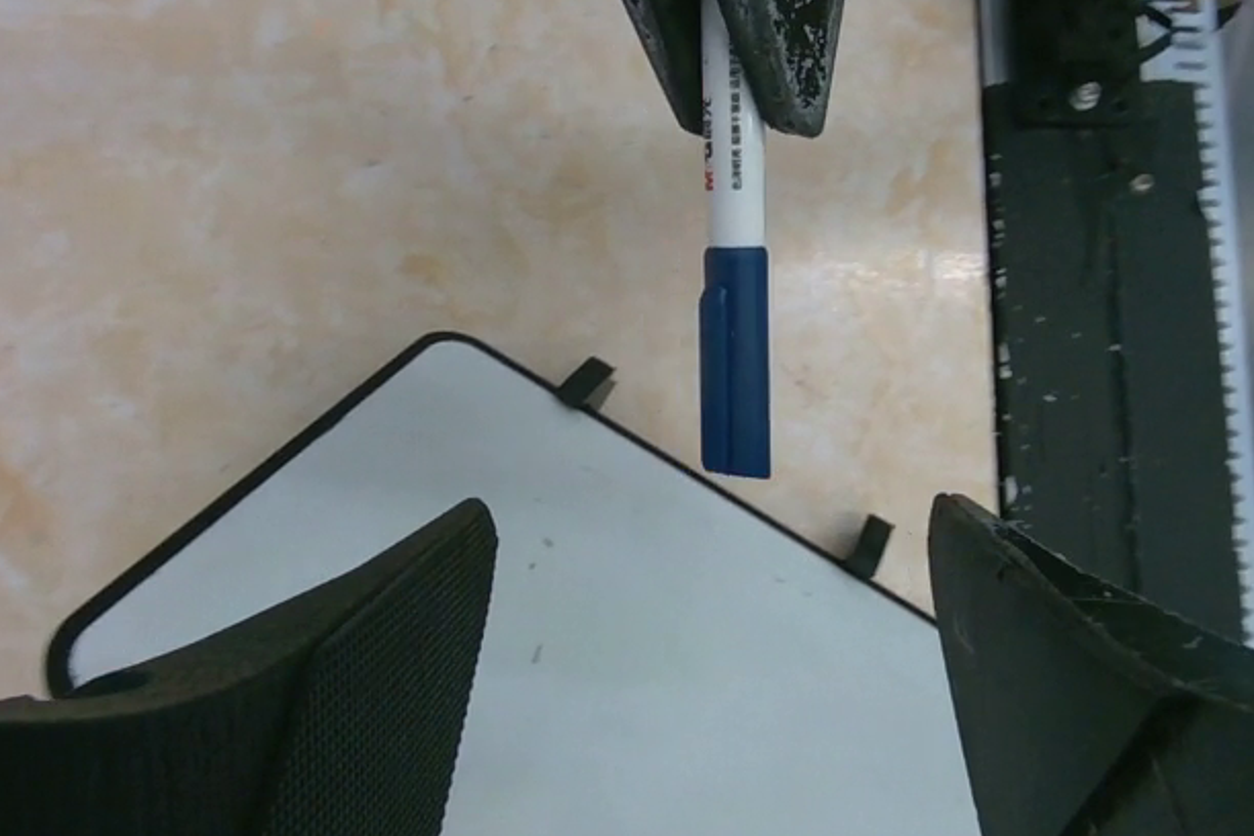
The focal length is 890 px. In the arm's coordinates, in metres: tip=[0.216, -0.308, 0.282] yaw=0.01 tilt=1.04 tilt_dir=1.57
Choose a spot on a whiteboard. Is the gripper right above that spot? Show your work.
Whiteboard: pixel (712, 750)
Where the gripper would land: (693, 539)
Error right in the picture: about 0.006 m
Error up in the picture: about -0.070 m
Picture right, in the arm's axes = (cos(yaw), sin(yaw)) = (cos(0.01), sin(0.01)) = (1.000, 0.010)
Picture up, in the arm's axes = (-sin(yaw), cos(yaw)) = (-0.010, 1.000)
Move = error right * picture right + error up * picture up = 0.006 * (1.000, 0.010) + (-0.070) * (-0.010, 1.000) = (0.007, -0.070) m
Target = tip + move = (0.216, -0.308) + (0.007, -0.070) = (0.223, -0.378) m
Length of the move = sqrt(0.007^2 + (-0.070)^2) = 0.070 m
Lined up (within 0.02 m)? 0.070 >= 0.02, so no
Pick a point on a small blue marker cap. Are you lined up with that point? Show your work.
Small blue marker cap: pixel (736, 265)
Where the gripper would land: (693, 539)
Error right in the picture: about 0.003 m
Error up in the picture: about 0.041 m
Picture right, in the arm's axes = (cos(yaw), sin(yaw)) = (cos(0.01), sin(0.01)) = (1.000, 0.010)
Picture up, in the arm's axes = (-sin(yaw), cos(yaw)) = (-0.010, 1.000)
Move = error right * picture right + error up * picture up = 0.003 * (1.000, 0.010) + 0.041 * (-0.010, 1.000) = (0.003, 0.041) m
Target = tip + move = (0.216, -0.308) + (0.003, 0.041) = (0.219, -0.267) m
Length of the move = sqrt(0.003^2 + 0.041^2) = 0.041 m
Lined up (within 0.02 m)? 0.041 >= 0.02, so no
